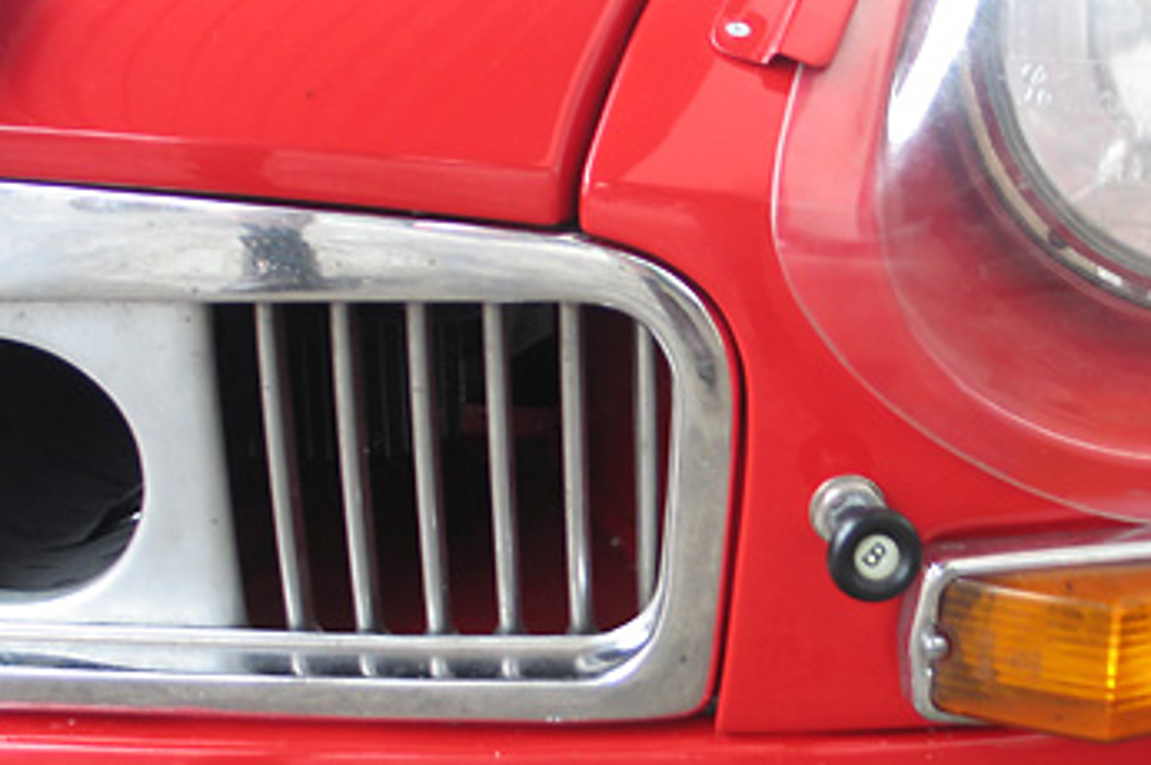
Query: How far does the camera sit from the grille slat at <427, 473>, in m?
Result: 0.866
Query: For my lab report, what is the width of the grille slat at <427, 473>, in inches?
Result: 0.3
